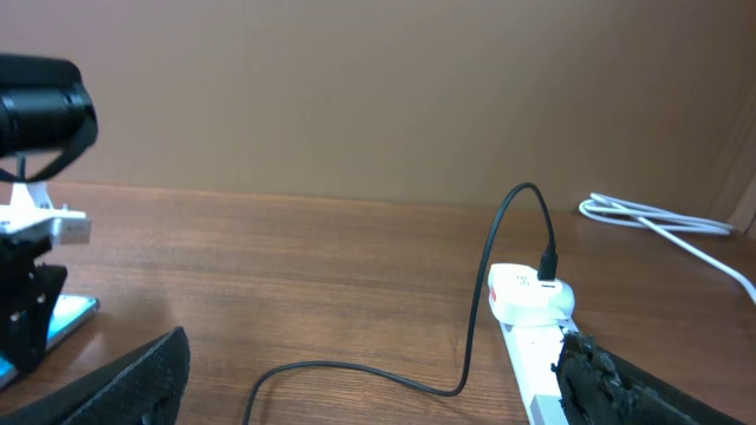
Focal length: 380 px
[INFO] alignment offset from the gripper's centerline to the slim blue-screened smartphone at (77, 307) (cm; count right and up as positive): (-28.2, -16.0)
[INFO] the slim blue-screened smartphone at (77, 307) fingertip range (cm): 38.8
